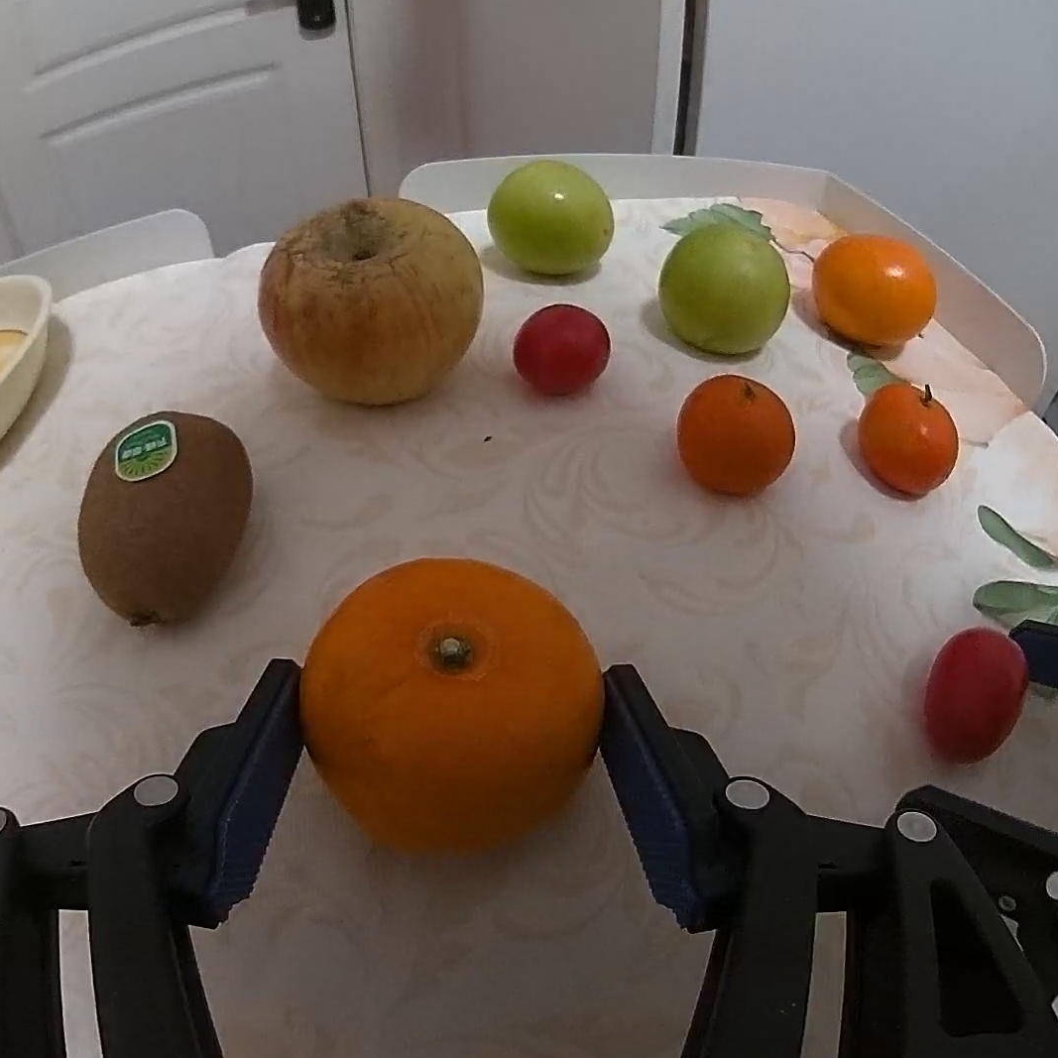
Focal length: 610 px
### Real-world size check: the small red fruit near (559, 348) or the large orange near (449, 701), which is smaller?
small red fruit

### Which horizontal direction does the kiwi take toward the small red fruit near (559, 348) in this image, right or left?
right

### Please state whether the small red fruit near (559, 348) is down or up from the large orange near (449, 701) in the image frame.
up

### To end up at the large orange near (449, 701), should the kiwi be nudged left or right?
right

